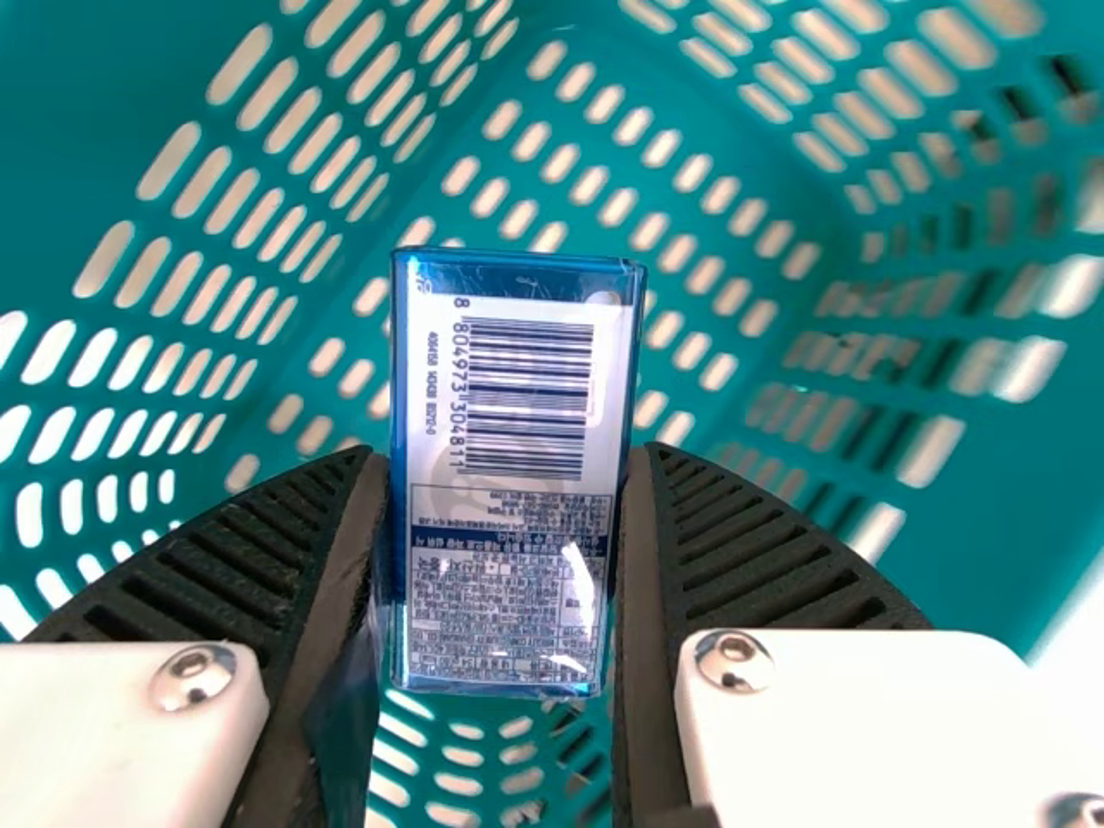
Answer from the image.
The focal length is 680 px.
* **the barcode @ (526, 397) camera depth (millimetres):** 111
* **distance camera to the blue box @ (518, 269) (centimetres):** 10.6
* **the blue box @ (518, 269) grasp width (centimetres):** 4.0
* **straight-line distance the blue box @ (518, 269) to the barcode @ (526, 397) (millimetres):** 21
